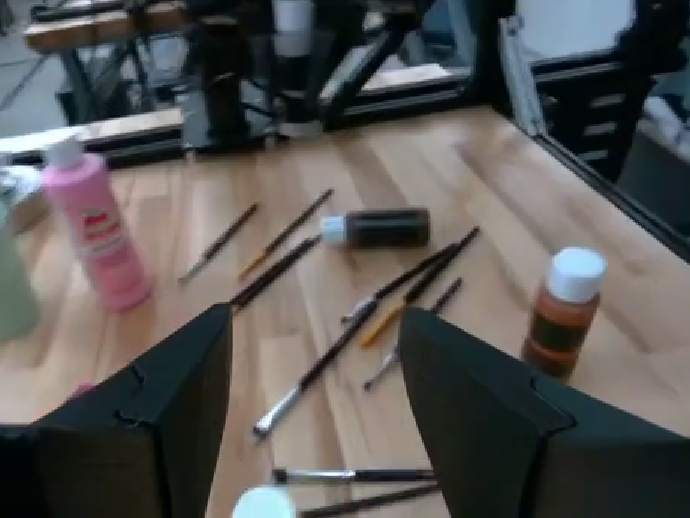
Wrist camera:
Operator: Which is the smaller physical object here, the white cap at (576, 271) or the bottle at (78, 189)?
Robot: white cap
Operator: right or left: where does the bottle have to go to get to the white cap at (576, 271)?
Robot: right
Operator: Compared to the white cap at (576, 271), is the bottle down or up on screen?
Robot: up
